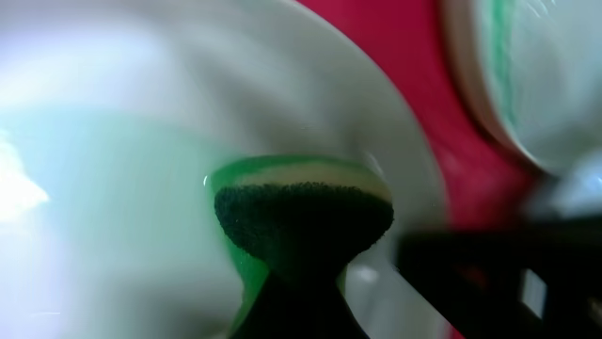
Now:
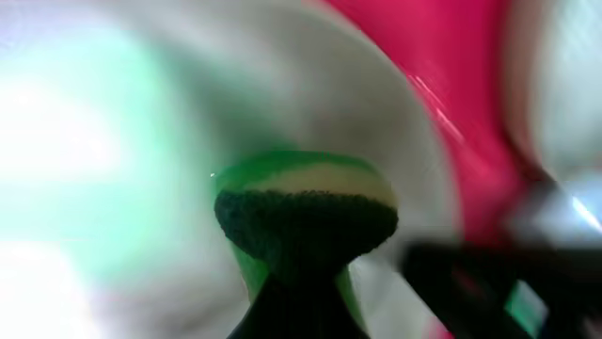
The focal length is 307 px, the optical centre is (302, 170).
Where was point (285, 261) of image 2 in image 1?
moved
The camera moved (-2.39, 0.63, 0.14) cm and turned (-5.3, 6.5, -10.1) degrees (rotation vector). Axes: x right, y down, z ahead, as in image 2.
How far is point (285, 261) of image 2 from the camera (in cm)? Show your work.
Match in image 1: it moved, so can't triangulate
Depth ~ 7.9 cm
